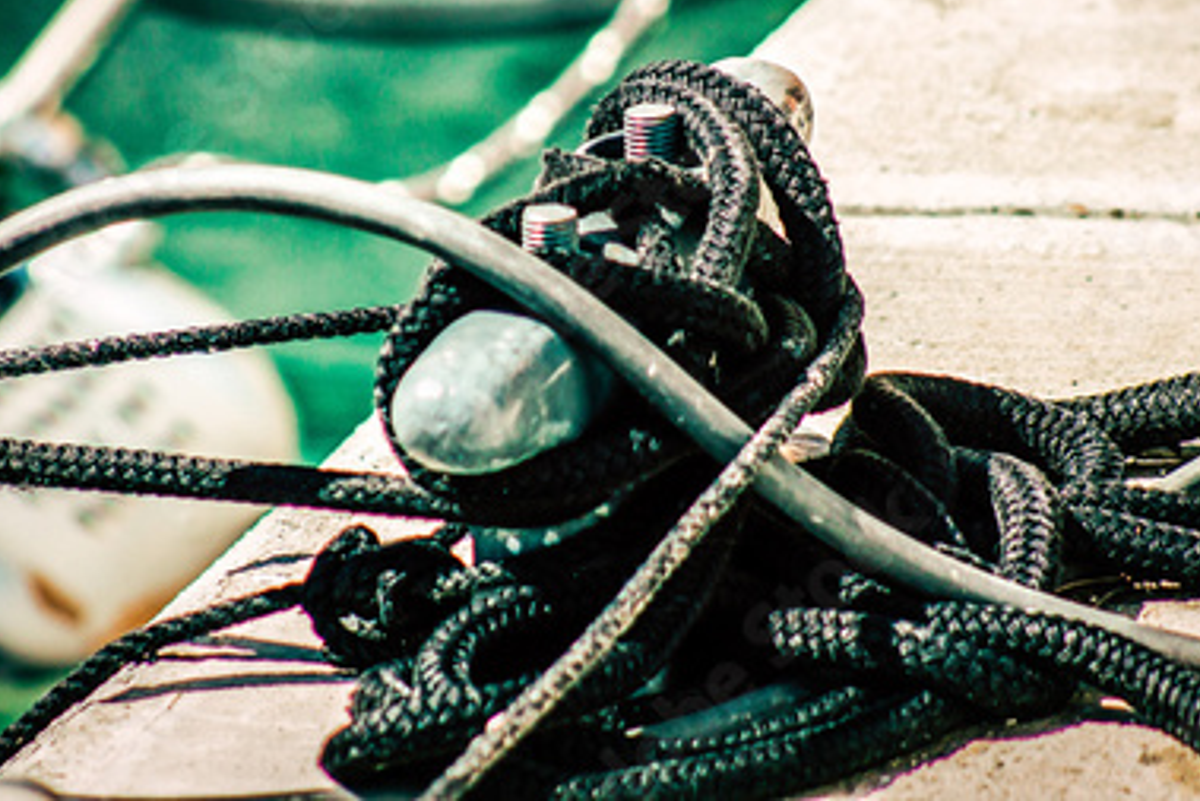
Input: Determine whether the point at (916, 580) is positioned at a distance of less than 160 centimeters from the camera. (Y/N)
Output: Y
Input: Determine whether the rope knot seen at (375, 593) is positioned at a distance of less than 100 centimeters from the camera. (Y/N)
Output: Y
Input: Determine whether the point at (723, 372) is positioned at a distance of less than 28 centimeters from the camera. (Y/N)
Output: N
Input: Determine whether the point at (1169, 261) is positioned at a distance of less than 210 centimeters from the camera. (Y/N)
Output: Y
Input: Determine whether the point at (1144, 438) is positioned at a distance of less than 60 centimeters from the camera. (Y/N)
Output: N
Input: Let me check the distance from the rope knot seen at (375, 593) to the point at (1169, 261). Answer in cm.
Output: The distance of the rope knot seen at (375, 593) from the point at (1169, 261) is about 40.6 centimeters.
